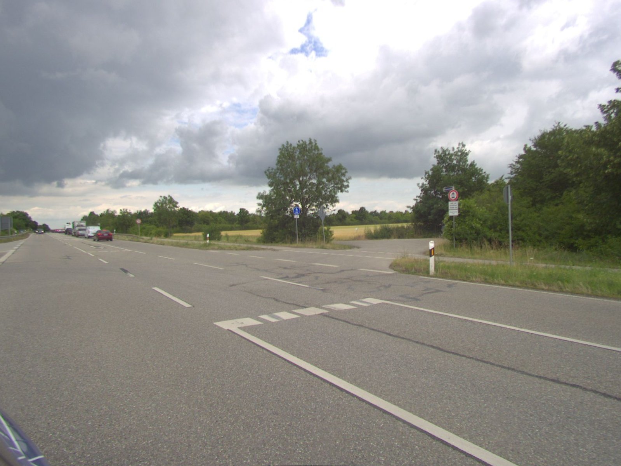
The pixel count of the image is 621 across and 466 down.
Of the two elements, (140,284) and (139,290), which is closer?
(139,290)

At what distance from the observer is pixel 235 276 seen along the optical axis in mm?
12215

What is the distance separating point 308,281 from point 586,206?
1269cm

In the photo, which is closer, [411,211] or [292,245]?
[292,245]

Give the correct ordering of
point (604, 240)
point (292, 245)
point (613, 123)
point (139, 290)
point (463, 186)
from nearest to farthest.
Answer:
point (139, 290) < point (613, 123) < point (604, 240) < point (292, 245) < point (463, 186)

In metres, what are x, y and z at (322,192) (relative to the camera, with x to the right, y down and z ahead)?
(1.00, -3.17, 31.59)

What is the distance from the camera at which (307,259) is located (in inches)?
715

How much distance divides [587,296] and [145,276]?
468 inches

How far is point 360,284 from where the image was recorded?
9.83 meters

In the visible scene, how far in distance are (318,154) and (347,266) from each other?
22073mm

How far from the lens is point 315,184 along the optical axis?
3153cm

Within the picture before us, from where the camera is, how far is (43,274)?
1373 centimetres

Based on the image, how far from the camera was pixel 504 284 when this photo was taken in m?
9.45

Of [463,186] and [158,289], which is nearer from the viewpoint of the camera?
[158,289]

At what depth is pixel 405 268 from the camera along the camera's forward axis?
13.2 m

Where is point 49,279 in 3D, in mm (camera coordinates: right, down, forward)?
(-8093, 1413, 12026)

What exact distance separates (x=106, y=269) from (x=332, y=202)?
63.8 feet

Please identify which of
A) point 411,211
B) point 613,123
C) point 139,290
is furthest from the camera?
point 411,211

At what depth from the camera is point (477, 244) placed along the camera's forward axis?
20.7 metres

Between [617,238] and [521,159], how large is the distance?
1241 centimetres

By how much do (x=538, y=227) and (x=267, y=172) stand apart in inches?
821

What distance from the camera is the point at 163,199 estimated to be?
60.5 meters

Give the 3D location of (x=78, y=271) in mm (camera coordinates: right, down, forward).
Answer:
(-8653, 1387, 14467)
